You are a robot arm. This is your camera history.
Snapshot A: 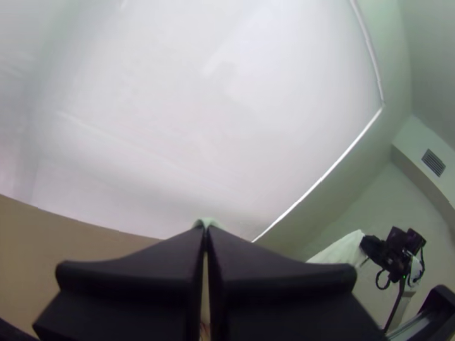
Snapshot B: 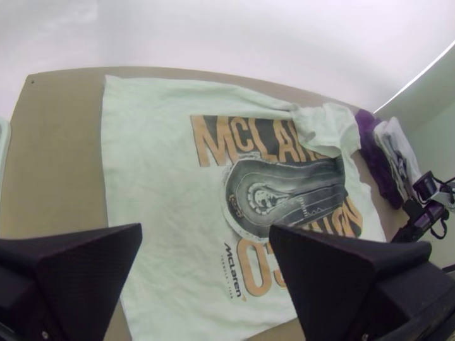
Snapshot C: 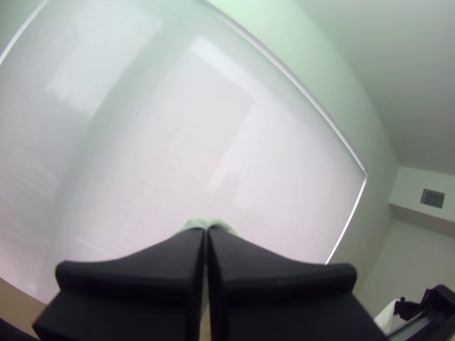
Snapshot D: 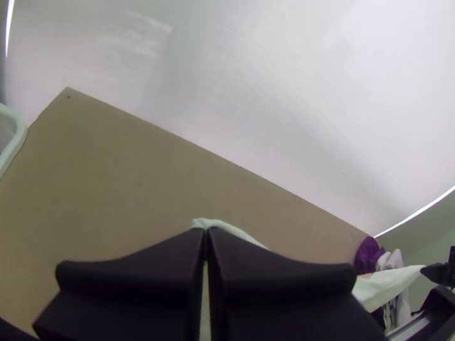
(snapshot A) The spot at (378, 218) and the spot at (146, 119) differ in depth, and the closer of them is the spot at (146, 119).
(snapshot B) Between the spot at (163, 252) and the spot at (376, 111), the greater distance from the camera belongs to the spot at (376, 111).
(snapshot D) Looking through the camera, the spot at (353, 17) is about 316 mm away.
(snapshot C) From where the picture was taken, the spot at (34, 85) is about 467 mm away.
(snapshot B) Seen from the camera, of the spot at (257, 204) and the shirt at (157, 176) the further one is the spot at (257, 204).
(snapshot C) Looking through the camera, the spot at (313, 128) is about 972 mm away.
